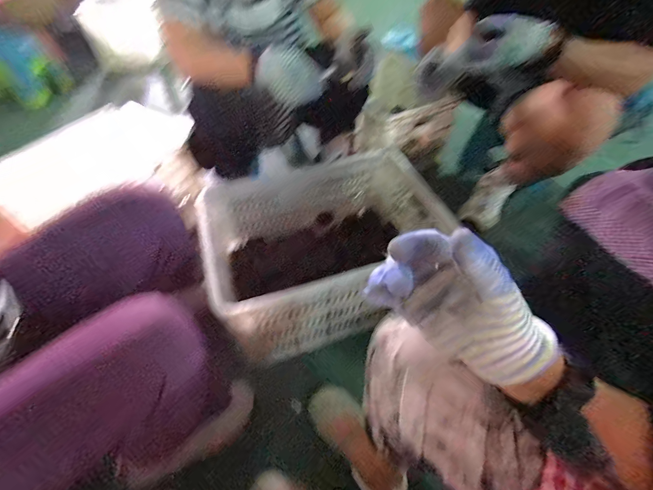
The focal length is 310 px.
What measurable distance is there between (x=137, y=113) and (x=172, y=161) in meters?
0.251

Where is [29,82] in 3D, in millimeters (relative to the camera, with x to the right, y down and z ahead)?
(-1595, -876, 1665)

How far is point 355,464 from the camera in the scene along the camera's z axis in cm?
61.6

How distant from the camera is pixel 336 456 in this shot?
635 mm

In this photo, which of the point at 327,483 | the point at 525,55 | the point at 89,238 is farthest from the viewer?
the point at 525,55

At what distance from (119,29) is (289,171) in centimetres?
149.3

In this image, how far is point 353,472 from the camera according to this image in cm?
60.4

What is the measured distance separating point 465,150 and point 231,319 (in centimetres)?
101.6

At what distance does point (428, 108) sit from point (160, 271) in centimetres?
102.3

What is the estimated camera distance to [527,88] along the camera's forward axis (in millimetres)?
866

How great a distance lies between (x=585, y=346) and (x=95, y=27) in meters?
2.442

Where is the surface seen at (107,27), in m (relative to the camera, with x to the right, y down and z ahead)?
(-1.206, -1.201, 1.711)

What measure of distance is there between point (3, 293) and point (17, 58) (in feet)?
6.297

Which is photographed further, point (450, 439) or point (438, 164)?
point (438, 164)

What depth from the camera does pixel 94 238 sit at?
539 mm

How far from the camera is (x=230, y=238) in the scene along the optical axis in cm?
89.1

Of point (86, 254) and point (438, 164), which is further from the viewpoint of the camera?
point (438, 164)

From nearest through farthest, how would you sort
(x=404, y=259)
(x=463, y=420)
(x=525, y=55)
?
(x=404, y=259), (x=463, y=420), (x=525, y=55)

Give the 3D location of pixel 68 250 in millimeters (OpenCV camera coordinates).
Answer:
(-427, 9, 515)

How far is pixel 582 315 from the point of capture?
53.7 cm

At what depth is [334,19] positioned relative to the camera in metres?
0.879

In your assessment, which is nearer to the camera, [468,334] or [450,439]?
[468,334]

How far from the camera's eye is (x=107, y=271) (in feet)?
1.839
